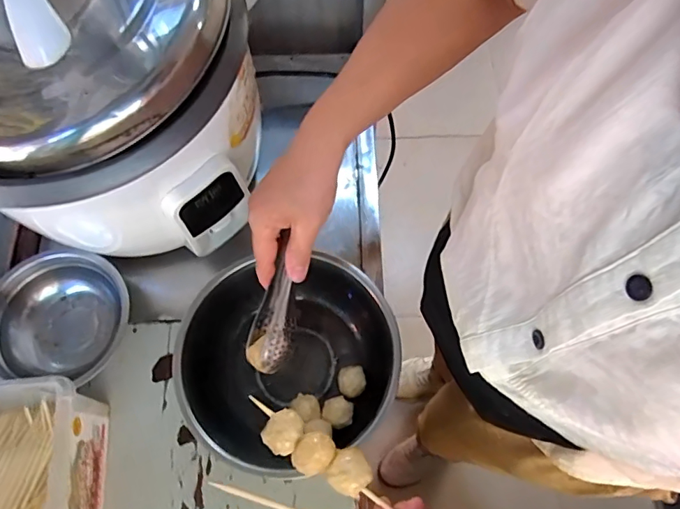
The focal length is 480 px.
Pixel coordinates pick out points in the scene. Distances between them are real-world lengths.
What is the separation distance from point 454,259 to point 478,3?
21.1 centimetres

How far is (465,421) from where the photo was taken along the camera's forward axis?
2.137ft

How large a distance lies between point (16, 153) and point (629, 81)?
408mm

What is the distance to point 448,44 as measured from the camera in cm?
41.0

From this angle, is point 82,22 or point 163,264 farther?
point 163,264

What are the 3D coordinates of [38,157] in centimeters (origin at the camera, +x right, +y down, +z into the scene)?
(-23.2, -7.5, 37.1)

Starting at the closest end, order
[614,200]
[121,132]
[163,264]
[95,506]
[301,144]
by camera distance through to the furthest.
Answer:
[614,200]
[121,132]
[301,144]
[95,506]
[163,264]

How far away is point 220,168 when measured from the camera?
0.465m

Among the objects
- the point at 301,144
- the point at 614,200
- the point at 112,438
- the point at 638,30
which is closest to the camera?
the point at 638,30

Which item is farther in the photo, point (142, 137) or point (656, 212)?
point (142, 137)

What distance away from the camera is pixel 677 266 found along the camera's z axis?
211 mm

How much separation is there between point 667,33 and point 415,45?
0.729 ft

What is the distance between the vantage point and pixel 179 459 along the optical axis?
530mm

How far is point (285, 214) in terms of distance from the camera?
413 mm

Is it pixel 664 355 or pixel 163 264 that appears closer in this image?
pixel 664 355

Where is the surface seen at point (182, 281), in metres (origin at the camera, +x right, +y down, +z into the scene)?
(-0.222, 0.038, 0.682)

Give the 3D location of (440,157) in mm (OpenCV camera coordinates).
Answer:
(274, -266, 1323)

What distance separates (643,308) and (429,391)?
1.092 meters

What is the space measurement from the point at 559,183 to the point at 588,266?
1.79 inches

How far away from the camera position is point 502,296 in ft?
1.104

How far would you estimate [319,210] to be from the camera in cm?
41.7

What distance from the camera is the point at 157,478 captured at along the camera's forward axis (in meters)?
0.523

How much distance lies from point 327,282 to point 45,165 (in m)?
0.310
